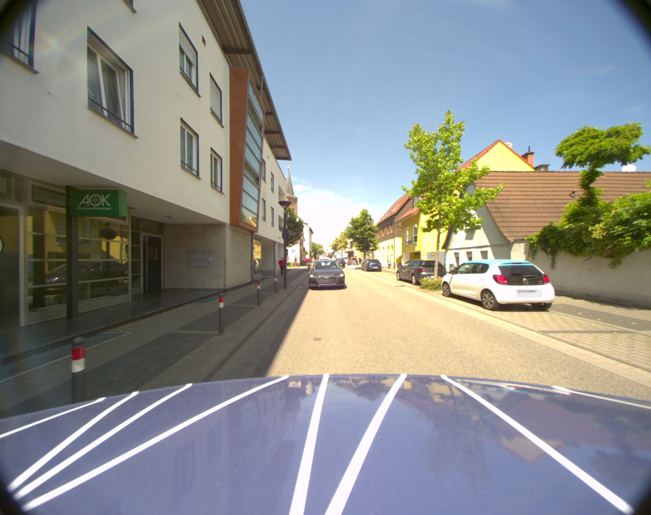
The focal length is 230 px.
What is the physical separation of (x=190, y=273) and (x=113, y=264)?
3.76 m

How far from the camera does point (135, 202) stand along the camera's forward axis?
224 inches

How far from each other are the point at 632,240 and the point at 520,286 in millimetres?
3409

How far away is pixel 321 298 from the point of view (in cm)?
937

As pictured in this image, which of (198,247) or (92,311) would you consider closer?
(92,311)

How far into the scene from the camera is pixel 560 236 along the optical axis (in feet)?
27.7

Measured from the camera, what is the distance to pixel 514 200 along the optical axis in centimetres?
1271

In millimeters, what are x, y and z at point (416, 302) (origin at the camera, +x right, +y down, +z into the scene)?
(3303, 1557, 8431)

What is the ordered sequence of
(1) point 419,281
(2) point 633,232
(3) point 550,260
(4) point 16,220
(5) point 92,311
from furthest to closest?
(1) point 419,281 > (3) point 550,260 > (2) point 633,232 > (5) point 92,311 > (4) point 16,220

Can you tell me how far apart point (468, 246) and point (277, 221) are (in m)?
14.8

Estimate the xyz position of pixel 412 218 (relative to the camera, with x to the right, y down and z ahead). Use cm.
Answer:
(869, -422, 2333)

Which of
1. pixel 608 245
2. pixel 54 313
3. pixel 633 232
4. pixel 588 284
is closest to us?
pixel 54 313

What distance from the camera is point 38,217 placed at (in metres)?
4.60

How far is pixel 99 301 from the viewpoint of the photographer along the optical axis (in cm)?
679

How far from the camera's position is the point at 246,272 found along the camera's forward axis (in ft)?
40.0

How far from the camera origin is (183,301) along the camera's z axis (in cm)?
800

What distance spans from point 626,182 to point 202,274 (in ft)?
79.4

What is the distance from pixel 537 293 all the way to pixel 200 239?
11.7m

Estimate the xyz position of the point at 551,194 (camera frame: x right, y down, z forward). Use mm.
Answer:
(12753, -3731, 12973)

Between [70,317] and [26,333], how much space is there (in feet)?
1.95

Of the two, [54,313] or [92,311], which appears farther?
[92,311]

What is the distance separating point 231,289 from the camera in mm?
10297

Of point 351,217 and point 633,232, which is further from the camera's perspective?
point 351,217
